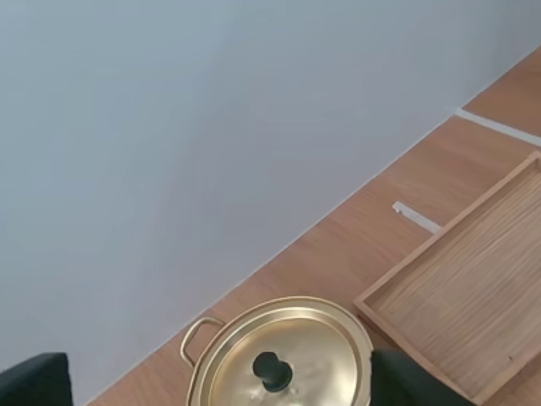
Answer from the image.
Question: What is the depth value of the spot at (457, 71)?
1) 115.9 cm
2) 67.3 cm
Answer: 2)

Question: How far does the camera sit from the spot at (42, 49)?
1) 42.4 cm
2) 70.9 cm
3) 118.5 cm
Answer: 1)

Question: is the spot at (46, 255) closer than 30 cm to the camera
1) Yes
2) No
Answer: 2)

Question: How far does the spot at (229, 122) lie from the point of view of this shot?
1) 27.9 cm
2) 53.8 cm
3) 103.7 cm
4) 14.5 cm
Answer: 2)

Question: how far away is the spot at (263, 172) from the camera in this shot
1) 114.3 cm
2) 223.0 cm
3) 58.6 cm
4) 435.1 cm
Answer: 3)

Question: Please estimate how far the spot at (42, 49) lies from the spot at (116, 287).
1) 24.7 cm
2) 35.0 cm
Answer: 1)

